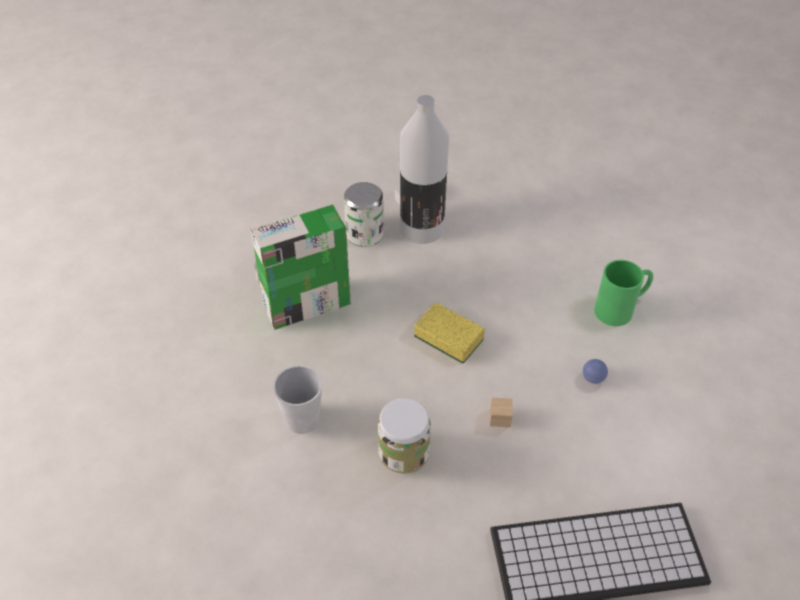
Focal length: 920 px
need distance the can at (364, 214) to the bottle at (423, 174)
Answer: Around 0.14 m, point to point.
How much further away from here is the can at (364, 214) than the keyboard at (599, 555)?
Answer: Estimated 0.36 m.
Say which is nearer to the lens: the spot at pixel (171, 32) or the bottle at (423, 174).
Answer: The bottle at (423, 174), it seems.
